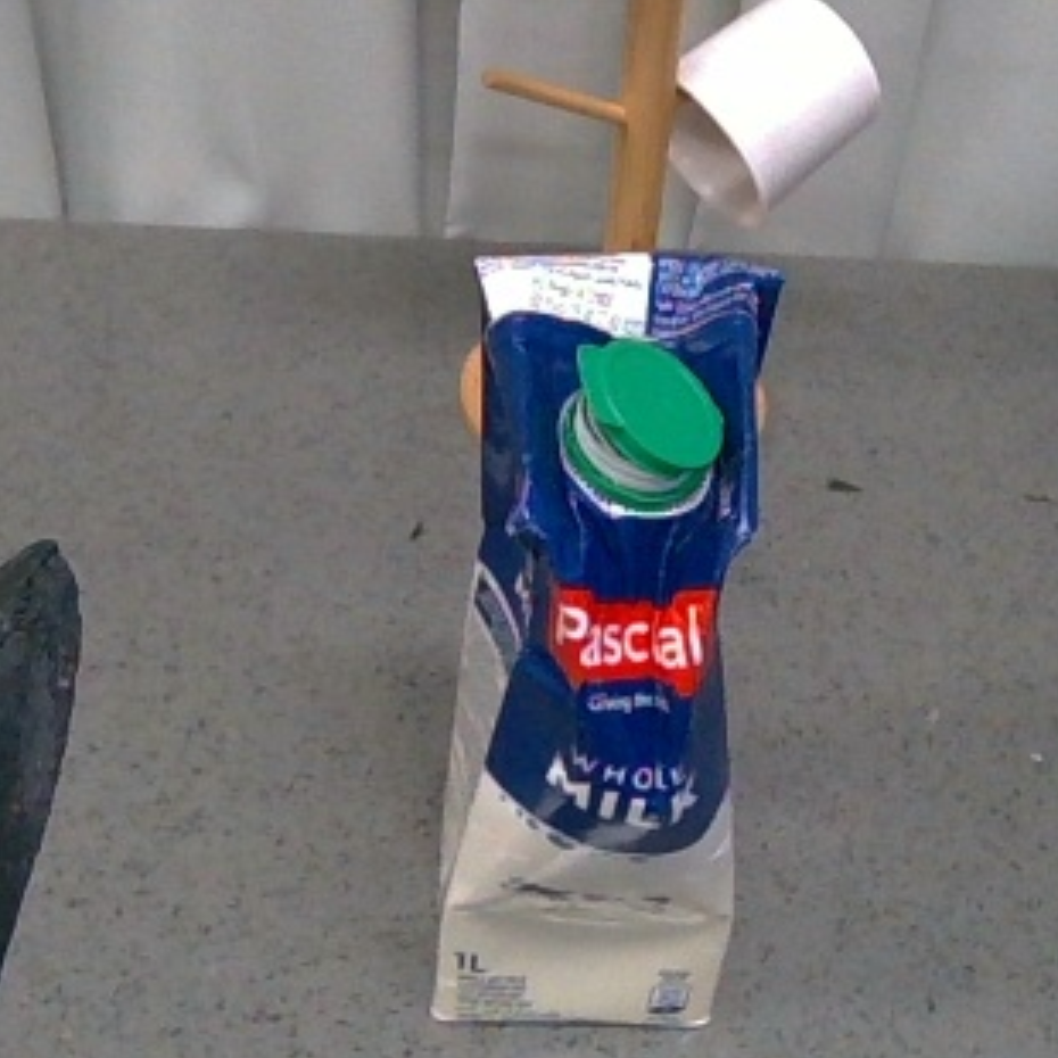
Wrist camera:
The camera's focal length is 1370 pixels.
Query: need width of the cup at (779, 87)
(in centimeters) Tell me briefly.
Result: Approximately 8.6 centimeters.
